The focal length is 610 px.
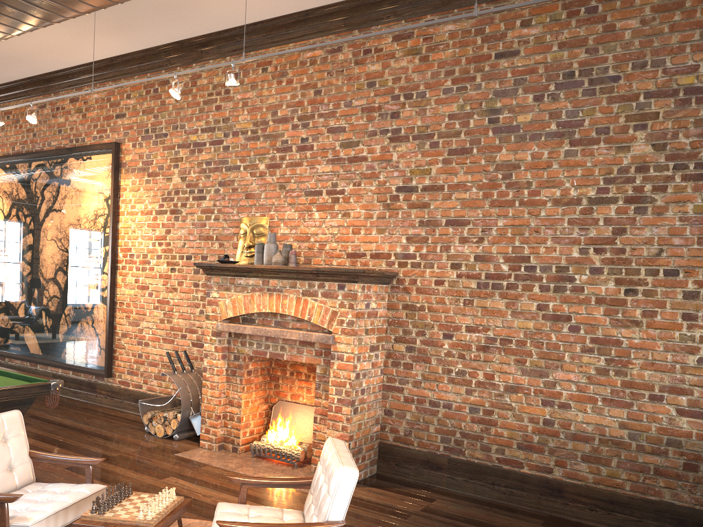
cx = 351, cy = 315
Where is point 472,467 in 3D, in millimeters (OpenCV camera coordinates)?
(1043, 1311, 5243)

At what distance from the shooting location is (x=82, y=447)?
19.8 ft

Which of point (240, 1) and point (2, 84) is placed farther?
point (2, 84)

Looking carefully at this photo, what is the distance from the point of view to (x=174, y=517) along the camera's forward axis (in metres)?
3.23

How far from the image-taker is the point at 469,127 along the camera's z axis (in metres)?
5.23

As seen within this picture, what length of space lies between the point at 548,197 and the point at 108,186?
557 cm

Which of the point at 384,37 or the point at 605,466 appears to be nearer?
the point at 605,466

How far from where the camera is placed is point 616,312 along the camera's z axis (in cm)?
462

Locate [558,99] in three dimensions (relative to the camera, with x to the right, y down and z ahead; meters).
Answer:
(1.64, -1.71, 4.83)

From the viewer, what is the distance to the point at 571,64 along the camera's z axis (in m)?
4.78

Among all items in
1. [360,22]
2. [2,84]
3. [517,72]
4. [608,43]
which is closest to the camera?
[608,43]

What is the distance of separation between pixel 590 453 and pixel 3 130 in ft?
30.3

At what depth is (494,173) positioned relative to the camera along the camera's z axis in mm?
5118

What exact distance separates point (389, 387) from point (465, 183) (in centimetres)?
196

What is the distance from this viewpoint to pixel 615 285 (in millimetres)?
4626

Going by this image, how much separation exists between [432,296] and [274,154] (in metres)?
2.36

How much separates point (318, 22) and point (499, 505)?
15.7ft

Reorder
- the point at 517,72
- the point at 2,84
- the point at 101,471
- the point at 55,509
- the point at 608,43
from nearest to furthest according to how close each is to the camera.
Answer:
1. the point at 55,509
2. the point at 608,43
3. the point at 517,72
4. the point at 101,471
5. the point at 2,84

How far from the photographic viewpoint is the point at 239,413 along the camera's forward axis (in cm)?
609

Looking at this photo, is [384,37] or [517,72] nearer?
[517,72]

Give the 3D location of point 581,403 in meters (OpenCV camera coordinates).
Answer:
(1.80, 0.69, 4.77)

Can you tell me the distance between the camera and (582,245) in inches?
187

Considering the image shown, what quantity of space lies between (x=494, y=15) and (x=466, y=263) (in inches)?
81.8
